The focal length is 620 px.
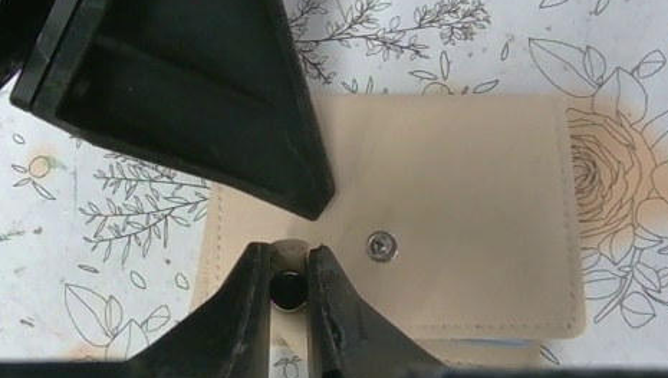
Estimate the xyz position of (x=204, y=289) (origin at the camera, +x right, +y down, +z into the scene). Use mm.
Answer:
(-39, 31, 187)

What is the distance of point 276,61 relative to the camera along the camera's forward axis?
0.500ft

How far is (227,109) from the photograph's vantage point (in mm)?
156

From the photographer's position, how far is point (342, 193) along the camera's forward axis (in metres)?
0.182

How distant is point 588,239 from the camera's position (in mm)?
186

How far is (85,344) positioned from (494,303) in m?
0.131

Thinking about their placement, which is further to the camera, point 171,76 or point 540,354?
point 540,354

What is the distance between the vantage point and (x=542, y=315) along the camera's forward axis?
168mm

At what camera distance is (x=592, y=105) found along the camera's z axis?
0.634 feet

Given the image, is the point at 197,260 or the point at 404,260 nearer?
the point at 404,260

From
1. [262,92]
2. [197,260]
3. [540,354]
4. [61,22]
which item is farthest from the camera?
[197,260]

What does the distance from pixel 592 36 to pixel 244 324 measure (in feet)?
0.509

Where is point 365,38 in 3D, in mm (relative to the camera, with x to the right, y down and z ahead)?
(10, -50, 208)

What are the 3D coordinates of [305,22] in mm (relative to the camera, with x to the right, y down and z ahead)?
(-10, -57, 212)

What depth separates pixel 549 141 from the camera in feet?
0.588

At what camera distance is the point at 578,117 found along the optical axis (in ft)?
0.634

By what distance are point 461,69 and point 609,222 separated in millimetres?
64

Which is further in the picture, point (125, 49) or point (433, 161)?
point (433, 161)

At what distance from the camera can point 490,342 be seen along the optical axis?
0.574 ft

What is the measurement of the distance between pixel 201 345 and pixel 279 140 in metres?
0.087

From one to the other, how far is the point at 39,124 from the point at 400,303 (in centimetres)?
14.5

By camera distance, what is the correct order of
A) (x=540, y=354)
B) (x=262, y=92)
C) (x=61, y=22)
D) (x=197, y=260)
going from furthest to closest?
(x=197, y=260), (x=540, y=354), (x=262, y=92), (x=61, y=22)

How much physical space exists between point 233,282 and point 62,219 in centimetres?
12.4
